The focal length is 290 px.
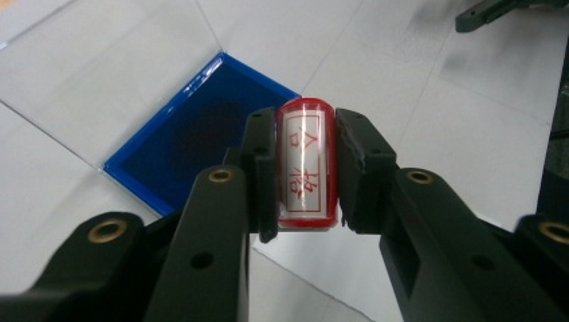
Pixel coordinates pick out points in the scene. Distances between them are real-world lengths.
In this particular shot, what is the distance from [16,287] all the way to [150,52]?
20.2cm

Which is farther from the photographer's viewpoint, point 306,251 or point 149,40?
point 149,40

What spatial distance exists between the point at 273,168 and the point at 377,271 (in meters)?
0.14

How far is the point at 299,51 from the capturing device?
0.27 m

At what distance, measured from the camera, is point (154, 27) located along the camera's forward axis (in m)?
0.28

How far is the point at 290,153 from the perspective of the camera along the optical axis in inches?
4.13

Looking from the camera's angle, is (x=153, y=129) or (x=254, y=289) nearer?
(x=254, y=289)

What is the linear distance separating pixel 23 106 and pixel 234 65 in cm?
17.7

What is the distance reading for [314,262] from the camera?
193 mm

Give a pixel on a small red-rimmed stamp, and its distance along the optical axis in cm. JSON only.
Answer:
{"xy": [306, 164], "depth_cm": 10.3}

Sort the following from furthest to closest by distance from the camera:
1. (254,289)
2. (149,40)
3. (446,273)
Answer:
(149,40)
(254,289)
(446,273)

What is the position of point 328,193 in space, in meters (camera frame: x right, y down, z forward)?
(0.015, 0.012, 0.103)

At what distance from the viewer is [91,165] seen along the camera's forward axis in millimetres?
220

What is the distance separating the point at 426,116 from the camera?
0.812ft

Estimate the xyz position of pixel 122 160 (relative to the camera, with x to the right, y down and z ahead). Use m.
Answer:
(-0.114, -0.001, 0.205)

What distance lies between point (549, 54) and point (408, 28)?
0.454 feet

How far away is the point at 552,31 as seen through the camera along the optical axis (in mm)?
299

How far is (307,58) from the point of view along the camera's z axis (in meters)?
0.27
